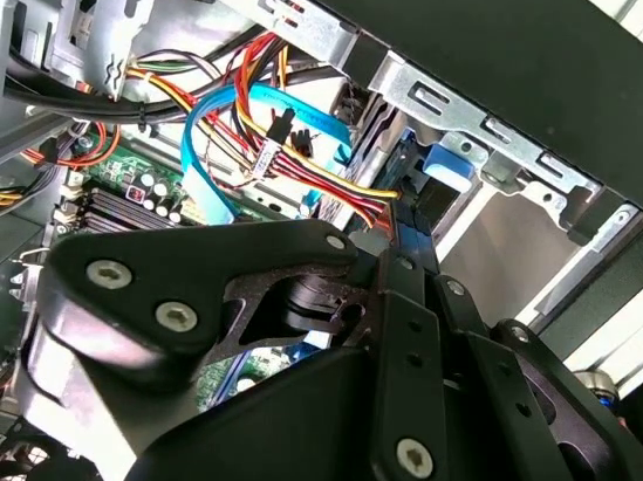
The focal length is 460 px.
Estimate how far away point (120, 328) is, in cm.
6.4
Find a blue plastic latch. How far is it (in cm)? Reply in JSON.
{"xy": [446, 166], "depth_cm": 15.4}
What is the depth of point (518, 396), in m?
0.09
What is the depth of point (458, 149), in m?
0.15
